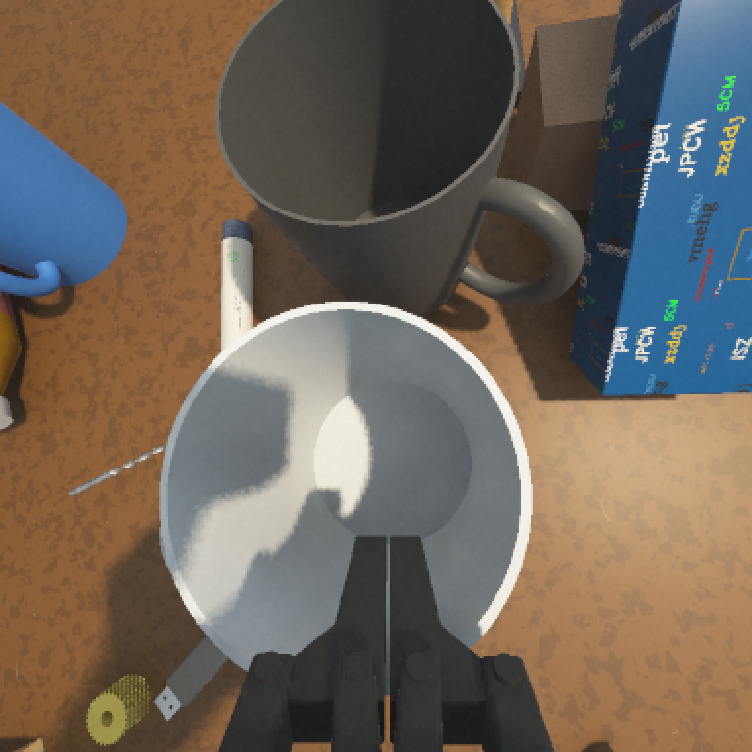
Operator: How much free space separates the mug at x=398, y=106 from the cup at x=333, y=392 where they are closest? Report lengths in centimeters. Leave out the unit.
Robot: 2
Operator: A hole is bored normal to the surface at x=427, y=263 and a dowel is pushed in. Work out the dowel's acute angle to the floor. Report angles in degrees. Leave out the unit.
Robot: 4
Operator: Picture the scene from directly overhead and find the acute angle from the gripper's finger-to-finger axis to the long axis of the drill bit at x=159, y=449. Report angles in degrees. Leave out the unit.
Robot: 26
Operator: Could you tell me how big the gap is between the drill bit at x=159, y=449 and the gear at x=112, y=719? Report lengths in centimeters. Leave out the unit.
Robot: 10
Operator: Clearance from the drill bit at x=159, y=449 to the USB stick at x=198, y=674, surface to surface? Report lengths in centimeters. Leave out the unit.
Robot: 10
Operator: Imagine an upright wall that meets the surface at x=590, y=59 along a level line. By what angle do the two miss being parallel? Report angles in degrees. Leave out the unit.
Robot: 90
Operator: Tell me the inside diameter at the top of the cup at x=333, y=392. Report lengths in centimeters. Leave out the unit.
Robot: 9
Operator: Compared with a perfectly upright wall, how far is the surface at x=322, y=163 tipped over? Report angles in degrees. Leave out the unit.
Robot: 5
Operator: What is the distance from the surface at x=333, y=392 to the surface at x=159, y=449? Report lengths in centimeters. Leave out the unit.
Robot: 12
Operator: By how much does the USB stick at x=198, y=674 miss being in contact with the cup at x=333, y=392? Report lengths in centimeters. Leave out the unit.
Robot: 8
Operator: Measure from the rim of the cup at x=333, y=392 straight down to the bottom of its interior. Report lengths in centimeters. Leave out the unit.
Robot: 10
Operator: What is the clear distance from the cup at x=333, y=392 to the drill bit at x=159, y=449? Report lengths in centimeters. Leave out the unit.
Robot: 9
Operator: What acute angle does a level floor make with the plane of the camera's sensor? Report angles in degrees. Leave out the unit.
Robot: 14
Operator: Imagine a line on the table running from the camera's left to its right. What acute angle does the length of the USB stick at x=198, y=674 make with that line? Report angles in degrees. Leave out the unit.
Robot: 47
